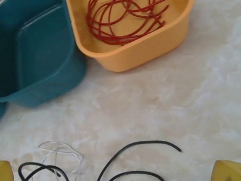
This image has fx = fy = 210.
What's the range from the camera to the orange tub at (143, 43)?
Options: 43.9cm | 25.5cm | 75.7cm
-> 25.5cm
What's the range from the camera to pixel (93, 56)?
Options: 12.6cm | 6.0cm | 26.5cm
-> 26.5cm
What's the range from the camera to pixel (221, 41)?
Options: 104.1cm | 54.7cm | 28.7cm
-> 28.7cm
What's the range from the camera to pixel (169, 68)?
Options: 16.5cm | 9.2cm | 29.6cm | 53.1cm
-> 29.6cm
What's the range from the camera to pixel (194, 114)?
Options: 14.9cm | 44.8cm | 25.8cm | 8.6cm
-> 25.8cm
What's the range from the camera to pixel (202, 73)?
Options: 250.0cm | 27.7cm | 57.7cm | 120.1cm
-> 27.7cm
